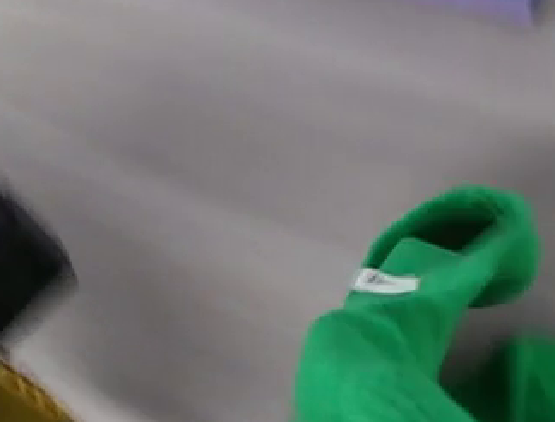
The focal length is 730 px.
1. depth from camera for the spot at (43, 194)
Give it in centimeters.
approx. 45.2 centimeters
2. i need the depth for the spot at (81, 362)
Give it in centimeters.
approx. 40.1 centimeters
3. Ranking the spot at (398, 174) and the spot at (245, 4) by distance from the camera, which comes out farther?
the spot at (245, 4)
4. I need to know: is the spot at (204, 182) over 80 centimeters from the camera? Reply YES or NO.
NO
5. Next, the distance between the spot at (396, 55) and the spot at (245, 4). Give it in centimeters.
approx. 11.1 centimeters
